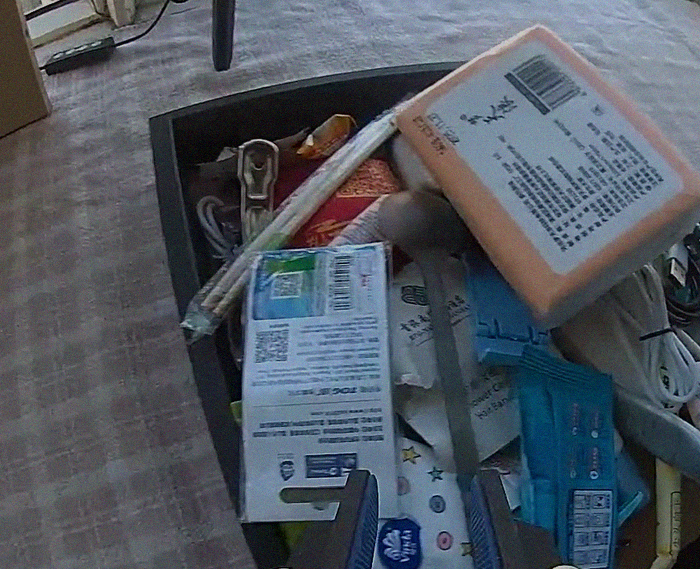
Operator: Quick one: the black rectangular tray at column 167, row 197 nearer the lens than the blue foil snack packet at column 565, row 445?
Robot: No
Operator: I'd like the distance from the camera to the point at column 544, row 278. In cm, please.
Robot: 16.8
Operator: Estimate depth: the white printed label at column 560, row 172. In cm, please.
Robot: 17.2
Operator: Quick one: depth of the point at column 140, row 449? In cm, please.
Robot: 24.2
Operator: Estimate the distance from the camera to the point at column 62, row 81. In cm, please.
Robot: 35.8
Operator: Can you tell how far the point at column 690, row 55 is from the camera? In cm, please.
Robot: 48.2
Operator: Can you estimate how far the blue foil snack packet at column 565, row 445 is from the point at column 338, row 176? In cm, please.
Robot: 15.9
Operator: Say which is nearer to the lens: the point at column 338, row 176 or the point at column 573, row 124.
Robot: point at column 573, row 124
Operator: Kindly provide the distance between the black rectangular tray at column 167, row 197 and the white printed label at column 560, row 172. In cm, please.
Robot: 18.6
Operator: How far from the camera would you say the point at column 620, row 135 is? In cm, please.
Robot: 16.5
